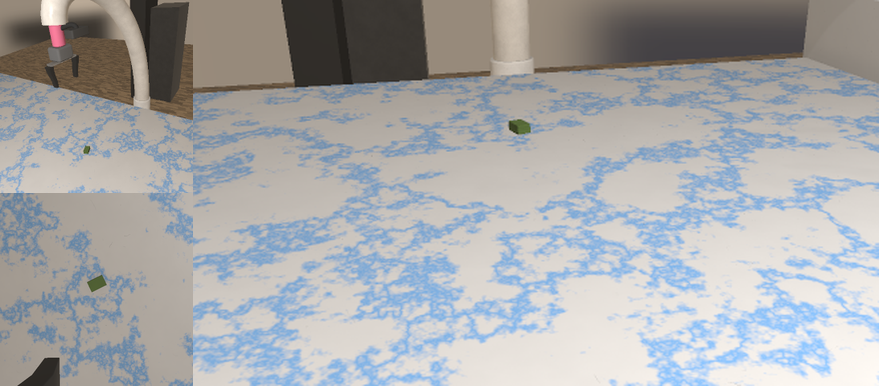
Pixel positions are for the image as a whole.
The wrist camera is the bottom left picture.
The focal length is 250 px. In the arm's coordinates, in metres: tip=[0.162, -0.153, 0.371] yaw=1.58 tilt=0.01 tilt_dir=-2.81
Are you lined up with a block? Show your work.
Block: pixel (96, 283)
Where the gripper would land: (106, 298)
Gap right in the image ≈ -0.018 m
Gap up in the image ≈ 0.028 m
Image right, in the arm's axes = (cos(yaw), sin(yaw)) = (cos(1.58), sin(1.58)) = (-0.009, 1.000)
Image up, in the arm's axes = (-sin(yaw), cos(yaw)) = (-1.000, -0.009)
Move = gap right × image right + gap up × image up = -0.018 × (-0.009, 1.000) + 0.028 × (-1.000, -0.009) = (-0.028, -0.018) m
Target = tip + move = (0.162, -0.153) + (-0.028, -0.018) = (0.134, -0.171) m
Length of the move = √((-0.028)² + (-0.018)²) = 0.033 m
Lined up (within 0.02 m)? 0.033 ≥ 0.02, so no
